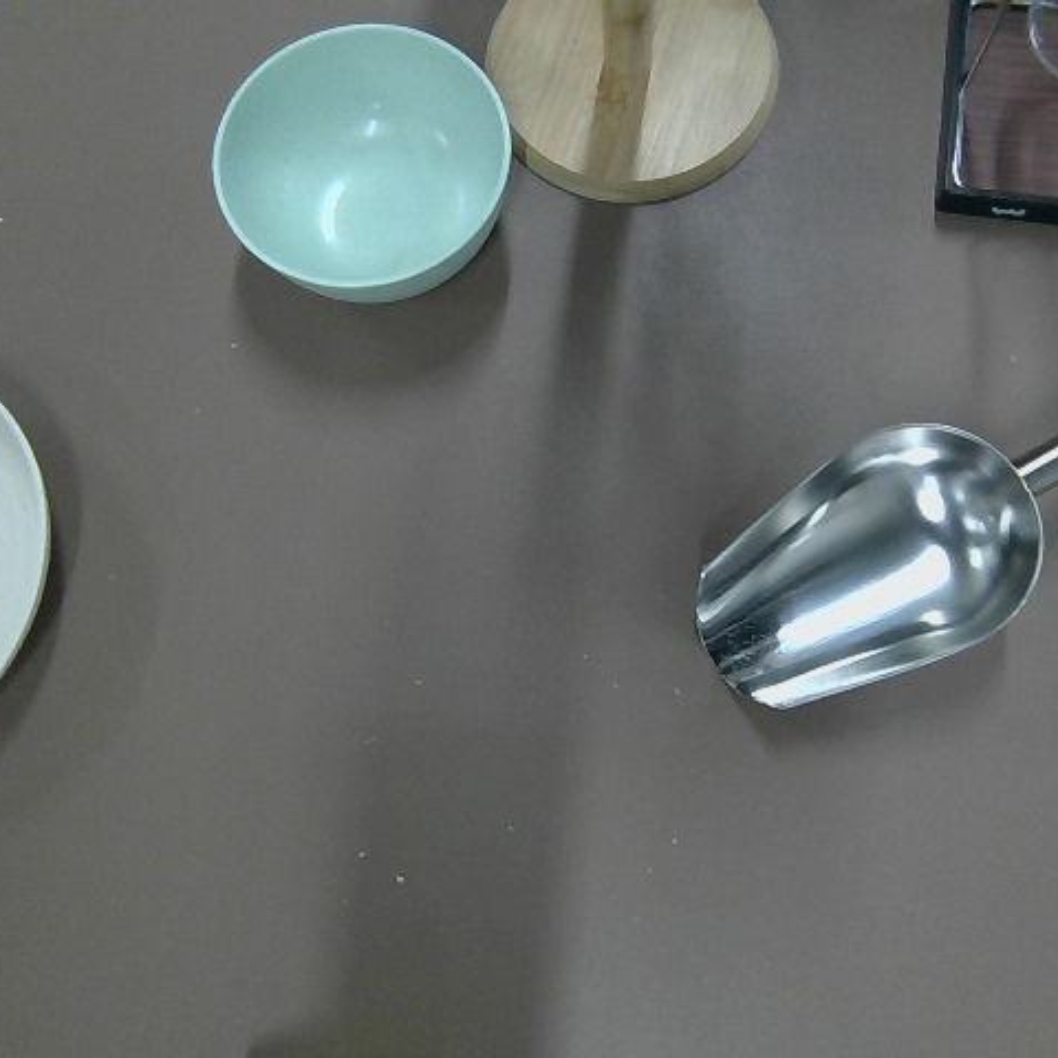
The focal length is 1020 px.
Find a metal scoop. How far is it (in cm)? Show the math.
Location: (902, 552)
Endpoints: (934, 425), (1004, 623)
Span in pixels = sqrt((1004 - 934)^2 + (623 - 425)^2) = 210 px
Real span: about 8.7 cm
Distance = focal length * real span / span in pixels = 1020 * 8.7 / 210 = 42.3 cm
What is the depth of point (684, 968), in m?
0.42
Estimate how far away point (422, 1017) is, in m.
0.42
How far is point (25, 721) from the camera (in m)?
0.46
